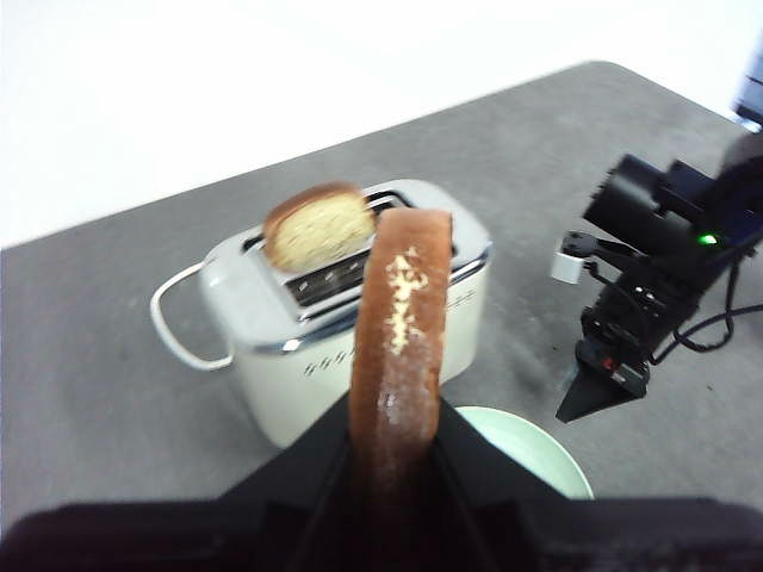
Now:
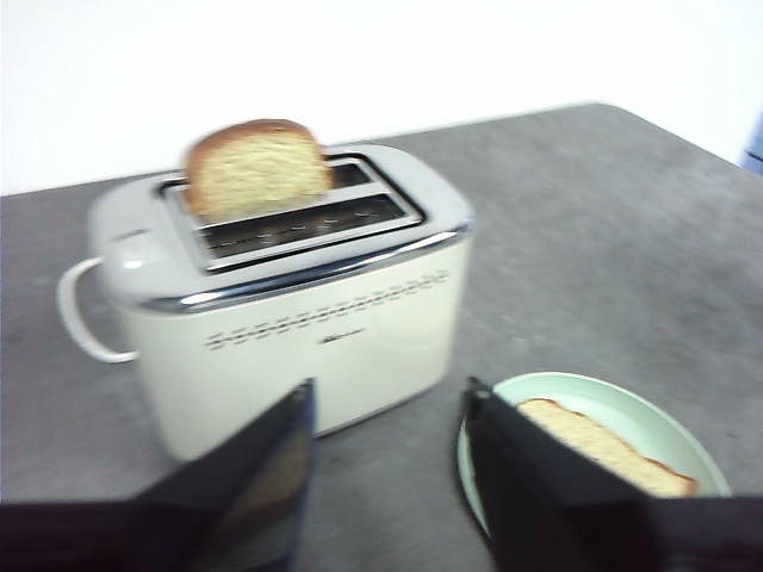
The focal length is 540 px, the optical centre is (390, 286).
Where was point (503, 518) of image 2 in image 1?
on the gripper
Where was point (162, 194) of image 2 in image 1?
[248, 252]
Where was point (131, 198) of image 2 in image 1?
[226, 257]
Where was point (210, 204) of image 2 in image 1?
[286, 257]
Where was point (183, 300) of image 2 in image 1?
[284, 347]
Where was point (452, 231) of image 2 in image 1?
[476, 260]
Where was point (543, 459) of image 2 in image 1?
on the gripper
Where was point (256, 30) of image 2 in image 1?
[276, 49]
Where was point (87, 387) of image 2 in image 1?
[193, 393]
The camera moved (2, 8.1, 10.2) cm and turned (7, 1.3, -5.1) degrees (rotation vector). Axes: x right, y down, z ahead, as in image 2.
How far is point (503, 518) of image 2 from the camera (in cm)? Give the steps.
Match in image 1: it moves with the camera, so can't triangulate
Estimated depth ~ 10.3 cm
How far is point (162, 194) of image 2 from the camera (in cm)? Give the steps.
Match in image 1: (248, 252)
Lens distortion: small
With the camera's turn undone = (248, 252) rotated by (-7, -1.3, 5.1) degrees = (236, 305)
Parallax in y = 305 - 194 = 111 px
Pixels from centre = 305 - 286 = 19 px
Depth = (focal length * move down - pixels from centre * move ahead) / parallax = (540 * 8.1 - 19 * 10.2) / 111 = (4374 - 193.8) / 111 = 4180.2 / 111 = 37.7 cm
